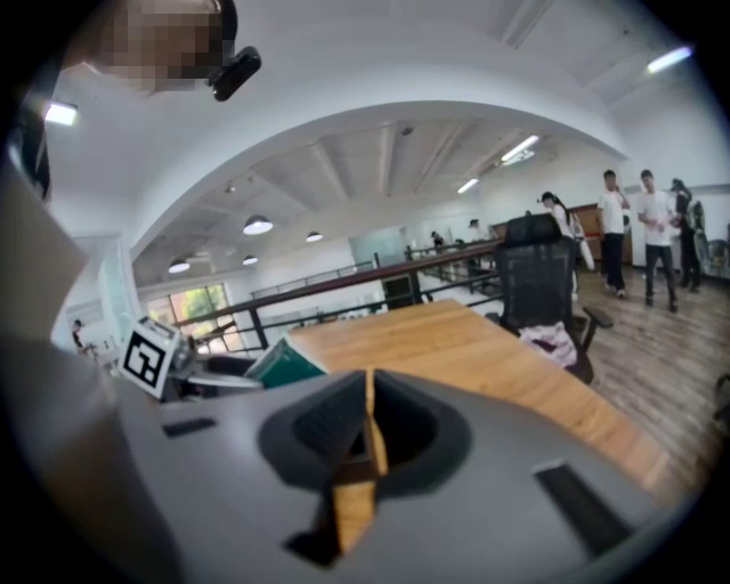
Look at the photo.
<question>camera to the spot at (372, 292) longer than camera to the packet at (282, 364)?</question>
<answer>yes</answer>
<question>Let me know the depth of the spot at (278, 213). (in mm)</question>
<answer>about 5295 millimeters</answer>
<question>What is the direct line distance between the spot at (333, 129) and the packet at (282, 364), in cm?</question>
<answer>about 152.9 centimeters</answer>
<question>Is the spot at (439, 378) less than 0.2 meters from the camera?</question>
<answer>no</answer>
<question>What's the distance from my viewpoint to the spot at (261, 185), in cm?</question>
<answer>about 344.9 centimeters</answer>
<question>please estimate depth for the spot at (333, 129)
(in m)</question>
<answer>about 1.010 meters</answer>
